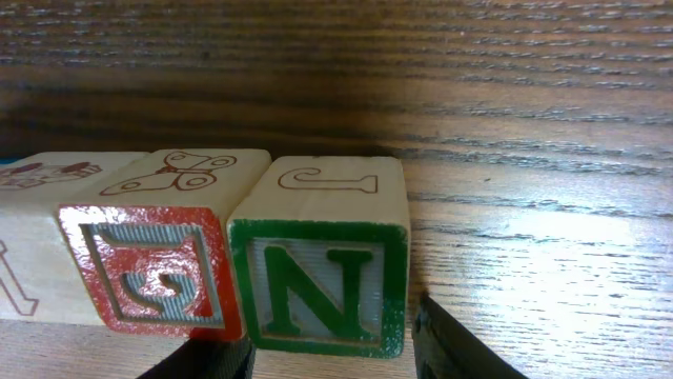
If the pale beige block @ (43, 291) shifted slightly left in the frame, would the horizontal distance between the pale beige block @ (43, 291) and the wooden block @ (319, 224) shrink?
a. no
b. yes
a.
If the wooden block @ (319, 224) drifted to the left in the image and the pale beige block @ (43, 291) didn't move, would the two get closer horizontally?
a. no
b. yes
b.
